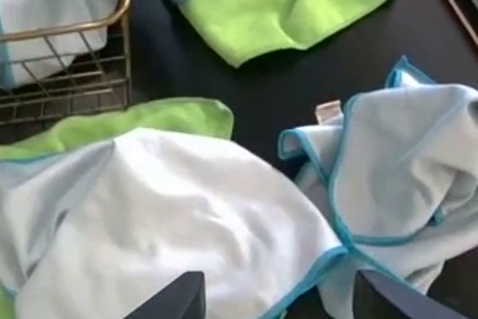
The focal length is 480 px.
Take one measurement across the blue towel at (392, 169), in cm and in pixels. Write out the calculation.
Physical size ≈ 14.2 cm
Opposite edges: (349, 100), (448, 259)
Size in pixels = √((448 − 349)² + (259 − 100)²) = 187 px
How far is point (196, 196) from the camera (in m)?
0.35
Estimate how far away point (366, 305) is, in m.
0.10
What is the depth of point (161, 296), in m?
0.09
